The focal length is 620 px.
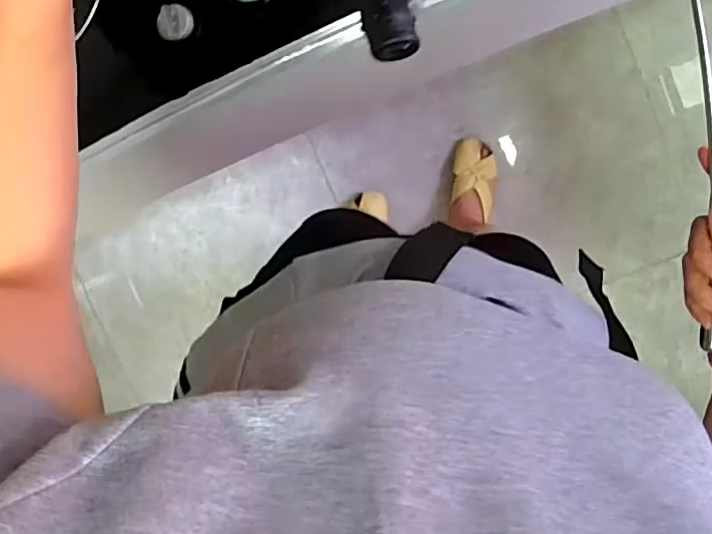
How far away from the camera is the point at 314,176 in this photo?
4.636ft

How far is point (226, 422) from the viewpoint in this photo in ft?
0.676

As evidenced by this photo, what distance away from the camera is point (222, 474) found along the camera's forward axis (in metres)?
0.190

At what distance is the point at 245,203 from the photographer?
1.483m

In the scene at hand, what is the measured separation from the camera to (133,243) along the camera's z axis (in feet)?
5.133

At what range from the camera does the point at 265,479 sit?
0.641 ft

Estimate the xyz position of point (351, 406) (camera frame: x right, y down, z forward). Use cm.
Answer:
(-0.1, 4.9, 21.3)

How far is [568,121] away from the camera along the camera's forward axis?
1286 millimetres

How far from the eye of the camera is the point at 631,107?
129.3 centimetres

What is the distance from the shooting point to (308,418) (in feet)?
0.686
